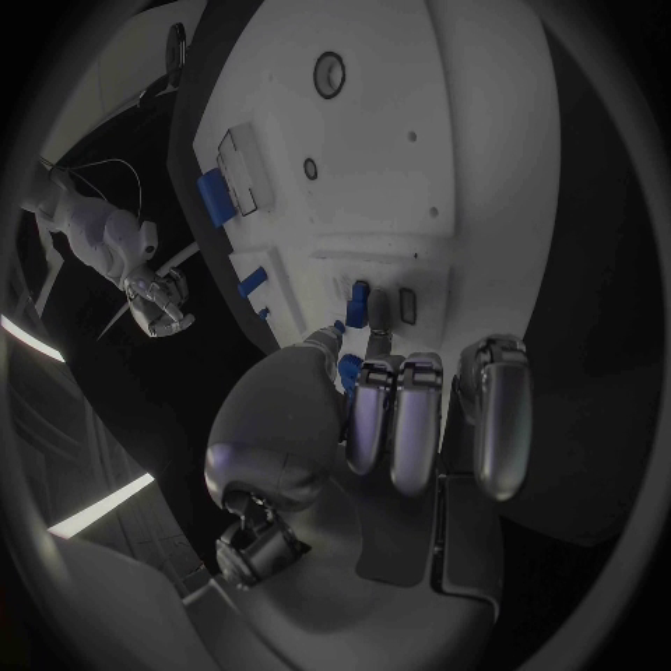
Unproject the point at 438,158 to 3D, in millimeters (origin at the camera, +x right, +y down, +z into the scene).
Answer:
(44, -64, 63)

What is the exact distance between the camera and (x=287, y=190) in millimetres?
141

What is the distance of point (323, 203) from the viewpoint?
117 mm

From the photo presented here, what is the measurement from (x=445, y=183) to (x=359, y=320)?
0.298 feet

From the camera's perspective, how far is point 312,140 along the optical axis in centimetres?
9.5

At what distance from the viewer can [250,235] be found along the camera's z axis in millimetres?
220

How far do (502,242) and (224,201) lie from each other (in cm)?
27.3

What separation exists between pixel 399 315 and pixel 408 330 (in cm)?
1.2

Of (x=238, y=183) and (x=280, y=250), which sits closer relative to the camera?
(x=238, y=183)

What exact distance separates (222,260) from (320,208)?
369 millimetres

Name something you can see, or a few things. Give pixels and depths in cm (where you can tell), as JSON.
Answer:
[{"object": "board", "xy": [463, 127]}, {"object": "short blue peg", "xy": [359, 304], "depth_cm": 13.6}]

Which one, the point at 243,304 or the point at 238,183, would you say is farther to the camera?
the point at 243,304

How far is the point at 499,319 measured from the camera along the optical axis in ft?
0.286

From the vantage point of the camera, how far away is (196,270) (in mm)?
1016

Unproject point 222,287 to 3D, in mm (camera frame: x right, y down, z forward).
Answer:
(-346, -118, 494)

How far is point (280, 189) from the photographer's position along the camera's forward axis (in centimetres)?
14.4

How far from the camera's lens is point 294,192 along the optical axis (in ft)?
0.449

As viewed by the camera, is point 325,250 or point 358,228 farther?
point 325,250
